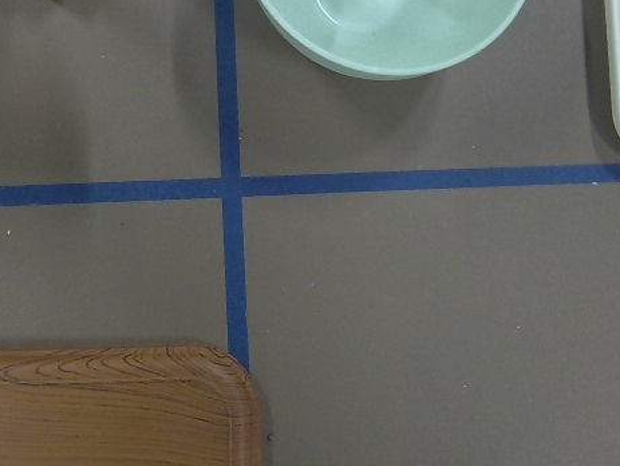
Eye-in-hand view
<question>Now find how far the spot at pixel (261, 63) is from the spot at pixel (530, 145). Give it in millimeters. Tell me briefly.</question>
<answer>Close to 147mm.</answer>
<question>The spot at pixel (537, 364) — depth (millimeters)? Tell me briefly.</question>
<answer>324mm, roughly.</answer>
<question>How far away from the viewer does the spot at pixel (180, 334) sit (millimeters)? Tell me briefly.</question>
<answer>About 302mm from the camera.</answer>
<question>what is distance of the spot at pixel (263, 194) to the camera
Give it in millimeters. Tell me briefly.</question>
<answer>312mm.</answer>
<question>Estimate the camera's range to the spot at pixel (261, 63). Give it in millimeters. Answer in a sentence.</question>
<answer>It's 314mm away.</answer>
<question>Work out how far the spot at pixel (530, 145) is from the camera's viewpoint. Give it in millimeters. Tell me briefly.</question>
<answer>Estimated at 330mm.</answer>
